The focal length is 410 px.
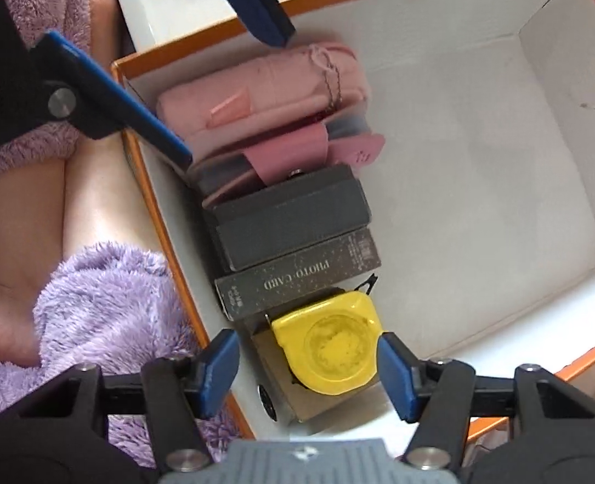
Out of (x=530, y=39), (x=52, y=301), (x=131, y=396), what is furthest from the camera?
(x=530, y=39)

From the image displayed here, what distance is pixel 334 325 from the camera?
0.701 ft

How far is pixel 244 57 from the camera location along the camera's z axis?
199 mm

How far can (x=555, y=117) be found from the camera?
27.9 cm

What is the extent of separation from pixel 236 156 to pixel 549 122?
0.256 metres

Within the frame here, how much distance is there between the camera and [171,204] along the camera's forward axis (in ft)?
0.610

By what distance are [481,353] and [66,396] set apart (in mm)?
241

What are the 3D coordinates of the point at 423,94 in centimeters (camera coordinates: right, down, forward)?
(9.3, -11.0, 28.5)

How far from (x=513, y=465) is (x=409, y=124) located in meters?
0.268

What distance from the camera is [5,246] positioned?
26.3 centimetres

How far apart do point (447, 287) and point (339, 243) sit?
0.357 feet

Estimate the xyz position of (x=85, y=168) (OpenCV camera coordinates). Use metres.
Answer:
(-0.174, -0.060, 0.303)

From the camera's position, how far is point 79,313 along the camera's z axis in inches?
8.70

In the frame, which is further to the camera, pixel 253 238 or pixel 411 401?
pixel 253 238

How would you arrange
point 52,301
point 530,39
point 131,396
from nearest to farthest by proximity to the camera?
point 131,396 → point 52,301 → point 530,39

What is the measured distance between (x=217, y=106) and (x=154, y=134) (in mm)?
69

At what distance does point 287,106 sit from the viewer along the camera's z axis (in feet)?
0.674

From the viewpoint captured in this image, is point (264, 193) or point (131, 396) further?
point (264, 193)

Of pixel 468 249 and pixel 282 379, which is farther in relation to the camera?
pixel 468 249

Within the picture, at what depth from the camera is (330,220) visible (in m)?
0.209

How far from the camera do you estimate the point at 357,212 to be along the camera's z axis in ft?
0.689

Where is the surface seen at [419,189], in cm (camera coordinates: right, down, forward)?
(8.6, -3.7, 28.2)

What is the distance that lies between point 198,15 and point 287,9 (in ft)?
0.499
